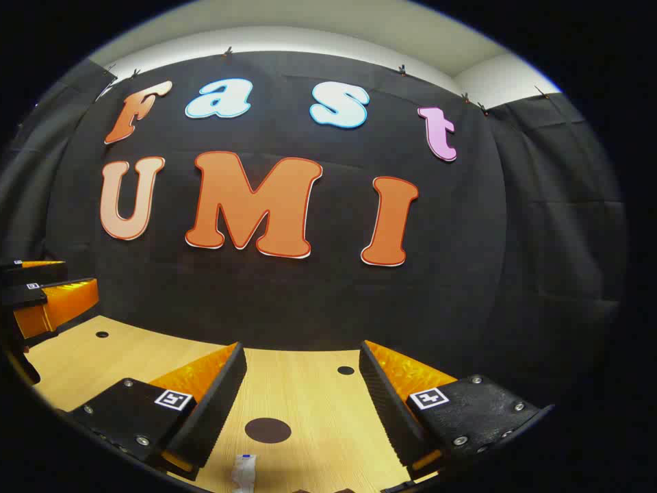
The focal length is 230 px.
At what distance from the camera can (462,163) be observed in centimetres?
65.9

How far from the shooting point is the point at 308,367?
1.648ft

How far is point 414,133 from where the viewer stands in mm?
607

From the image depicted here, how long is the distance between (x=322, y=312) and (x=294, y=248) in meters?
0.221

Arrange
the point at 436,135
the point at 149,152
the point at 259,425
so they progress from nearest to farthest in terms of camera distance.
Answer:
the point at 259,425 < the point at 149,152 < the point at 436,135

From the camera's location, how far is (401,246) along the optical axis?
62.1 centimetres

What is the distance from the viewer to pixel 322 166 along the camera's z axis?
554mm

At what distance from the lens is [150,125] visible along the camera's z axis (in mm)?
444

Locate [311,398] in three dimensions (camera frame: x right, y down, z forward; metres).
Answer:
(-0.021, 0.348, 0.363)

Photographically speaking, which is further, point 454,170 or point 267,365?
point 454,170

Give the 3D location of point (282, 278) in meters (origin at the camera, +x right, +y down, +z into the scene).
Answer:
(-0.119, 0.092, 0.573)

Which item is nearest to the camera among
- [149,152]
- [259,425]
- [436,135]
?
[259,425]

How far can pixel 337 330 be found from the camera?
62.7 centimetres

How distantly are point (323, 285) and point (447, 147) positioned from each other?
0.676m

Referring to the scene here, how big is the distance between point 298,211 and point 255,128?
0.292 m

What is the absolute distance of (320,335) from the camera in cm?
61.8

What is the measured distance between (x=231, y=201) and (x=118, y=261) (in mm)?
424

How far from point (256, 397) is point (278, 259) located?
378mm

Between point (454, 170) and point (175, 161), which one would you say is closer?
point (175, 161)

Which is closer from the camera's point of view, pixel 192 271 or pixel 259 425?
pixel 259 425

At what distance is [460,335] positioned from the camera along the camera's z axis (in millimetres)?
660

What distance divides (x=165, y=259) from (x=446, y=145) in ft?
3.206

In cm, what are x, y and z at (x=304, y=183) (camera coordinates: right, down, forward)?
(-5.4, -17.8, 54.2)
